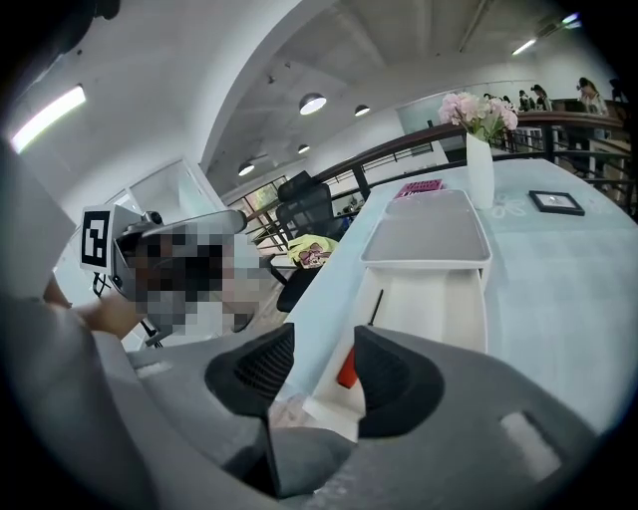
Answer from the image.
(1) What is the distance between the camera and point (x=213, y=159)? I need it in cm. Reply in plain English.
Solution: The z-distance from the camera to point (x=213, y=159) is 343.9 centimeters.
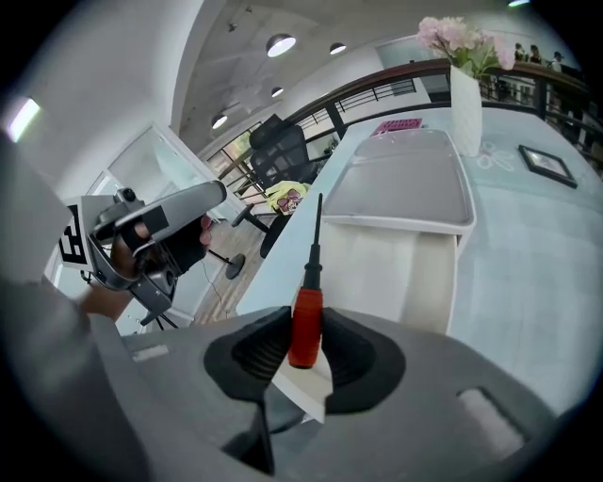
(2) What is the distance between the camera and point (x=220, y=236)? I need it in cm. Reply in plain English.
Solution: The z-distance from the camera to point (x=220, y=236) is 294.9 centimeters.
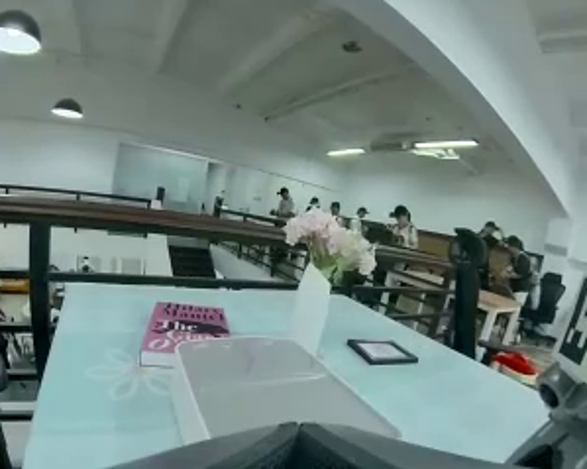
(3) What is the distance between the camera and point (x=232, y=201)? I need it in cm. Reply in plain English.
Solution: The z-distance from the camera to point (x=232, y=201) is 595.0 centimeters.
